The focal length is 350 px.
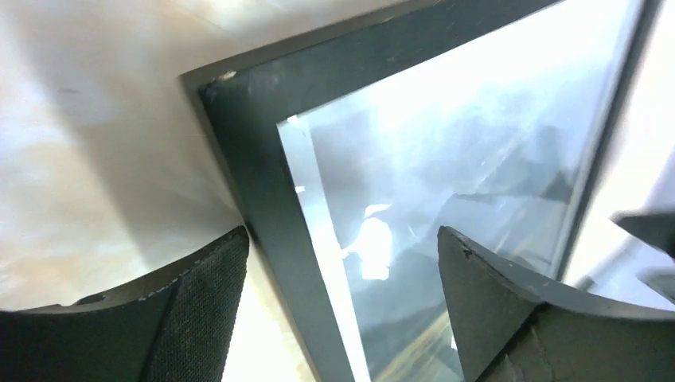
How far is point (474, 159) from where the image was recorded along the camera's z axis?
0.232m

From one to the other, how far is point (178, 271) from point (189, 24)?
76 millimetres

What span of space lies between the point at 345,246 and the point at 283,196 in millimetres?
61

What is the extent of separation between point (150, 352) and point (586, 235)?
1.802 ft

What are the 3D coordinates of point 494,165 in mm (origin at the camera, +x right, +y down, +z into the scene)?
(111, -19, 251)

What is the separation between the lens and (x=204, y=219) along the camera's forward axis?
140 mm

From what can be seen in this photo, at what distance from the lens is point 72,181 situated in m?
0.109

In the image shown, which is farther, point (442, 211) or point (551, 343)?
point (442, 211)

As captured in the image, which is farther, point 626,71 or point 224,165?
point 626,71

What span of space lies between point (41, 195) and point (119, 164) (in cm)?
2.3

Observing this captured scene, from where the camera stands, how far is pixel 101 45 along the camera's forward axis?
98 mm

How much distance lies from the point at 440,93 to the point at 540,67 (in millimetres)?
98

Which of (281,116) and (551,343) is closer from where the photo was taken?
(551,343)

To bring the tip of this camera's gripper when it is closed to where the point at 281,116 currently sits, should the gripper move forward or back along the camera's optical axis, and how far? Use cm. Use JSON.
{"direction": "back", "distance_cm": 2.1}

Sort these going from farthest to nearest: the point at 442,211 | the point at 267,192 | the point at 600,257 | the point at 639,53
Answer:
the point at 600,257, the point at 639,53, the point at 442,211, the point at 267,192

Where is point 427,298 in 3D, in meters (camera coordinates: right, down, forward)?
(0.069, 0.089, 0.282)

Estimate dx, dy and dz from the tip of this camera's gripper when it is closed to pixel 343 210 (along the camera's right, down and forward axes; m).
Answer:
(0.000, -0.009, 0.032)

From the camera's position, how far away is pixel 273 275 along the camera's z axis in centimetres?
16.9

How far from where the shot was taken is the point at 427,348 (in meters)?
0.323

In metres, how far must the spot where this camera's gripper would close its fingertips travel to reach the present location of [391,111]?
0.065

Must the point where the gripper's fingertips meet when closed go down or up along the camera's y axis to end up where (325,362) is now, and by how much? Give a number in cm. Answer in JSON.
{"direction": "down", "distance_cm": 8.9}

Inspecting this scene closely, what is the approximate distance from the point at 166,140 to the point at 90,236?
4.3 cm

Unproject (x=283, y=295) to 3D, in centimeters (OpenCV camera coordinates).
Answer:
(-3.0, 5.3, 17.5)

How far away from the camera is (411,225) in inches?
8.81

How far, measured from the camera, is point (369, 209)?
0.635ft

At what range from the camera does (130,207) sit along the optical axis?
0.401ft

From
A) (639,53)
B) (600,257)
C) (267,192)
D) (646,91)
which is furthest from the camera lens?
(600,257)
